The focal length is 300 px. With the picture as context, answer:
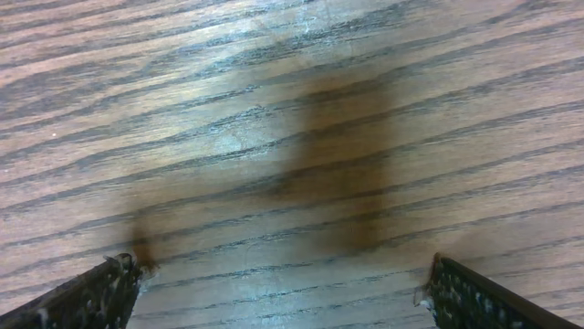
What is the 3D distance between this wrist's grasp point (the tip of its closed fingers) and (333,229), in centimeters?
2.0

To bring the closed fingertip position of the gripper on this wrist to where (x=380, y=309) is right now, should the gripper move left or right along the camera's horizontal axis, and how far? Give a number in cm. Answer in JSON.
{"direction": "right", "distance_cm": 3.2}

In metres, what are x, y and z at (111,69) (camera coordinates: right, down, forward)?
(-0.053, -0.028, 0.088)

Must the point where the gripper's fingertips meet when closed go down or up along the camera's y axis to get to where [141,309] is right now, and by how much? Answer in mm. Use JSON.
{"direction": "down", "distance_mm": 18}

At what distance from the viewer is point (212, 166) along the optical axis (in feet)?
0.306

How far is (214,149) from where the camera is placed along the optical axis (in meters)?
0.092

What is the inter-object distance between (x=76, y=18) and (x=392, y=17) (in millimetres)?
91

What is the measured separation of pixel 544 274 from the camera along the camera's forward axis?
0.316 ft

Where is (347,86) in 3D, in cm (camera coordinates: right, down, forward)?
(1.7, -2.2, 8.7)

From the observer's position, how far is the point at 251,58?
8.6cm

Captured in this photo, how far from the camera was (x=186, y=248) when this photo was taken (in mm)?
100

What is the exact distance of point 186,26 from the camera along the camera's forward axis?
0.085 meters

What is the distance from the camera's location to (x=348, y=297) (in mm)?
101

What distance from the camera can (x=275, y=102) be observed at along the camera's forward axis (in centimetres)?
8.8

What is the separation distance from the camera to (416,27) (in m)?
0.082

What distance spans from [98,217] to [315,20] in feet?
0.308

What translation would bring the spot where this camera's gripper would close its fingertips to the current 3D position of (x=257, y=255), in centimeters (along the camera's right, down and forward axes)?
(-1.0, -0.4, 0.4)

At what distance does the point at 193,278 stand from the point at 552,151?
12.1 centimetres

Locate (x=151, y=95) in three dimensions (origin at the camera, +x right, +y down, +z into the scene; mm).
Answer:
(-42, -20, 89)

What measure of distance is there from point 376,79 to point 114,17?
0.078 metres

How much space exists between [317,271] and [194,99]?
0.068m

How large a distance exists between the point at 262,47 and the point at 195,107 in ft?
0.087
